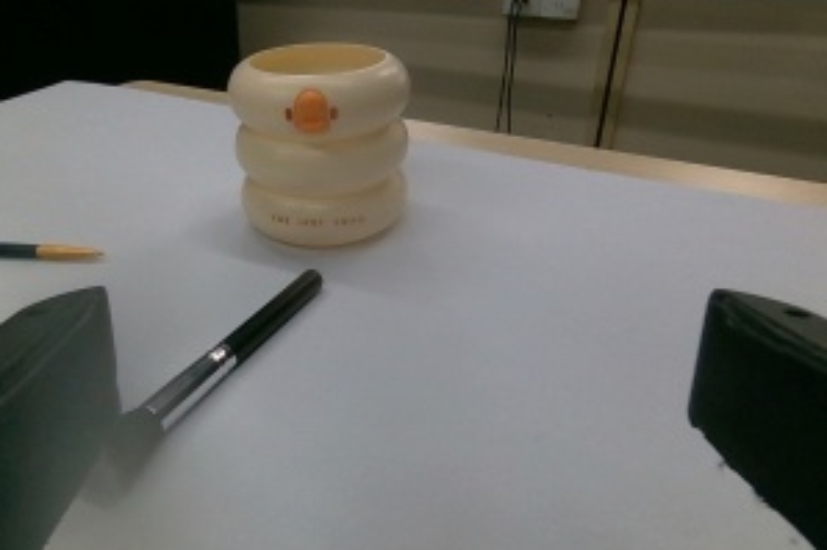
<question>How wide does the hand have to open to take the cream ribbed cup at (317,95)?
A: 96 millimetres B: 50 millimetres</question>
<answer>A</answer>
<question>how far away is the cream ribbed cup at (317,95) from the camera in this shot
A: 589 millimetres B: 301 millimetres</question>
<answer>B</answer>
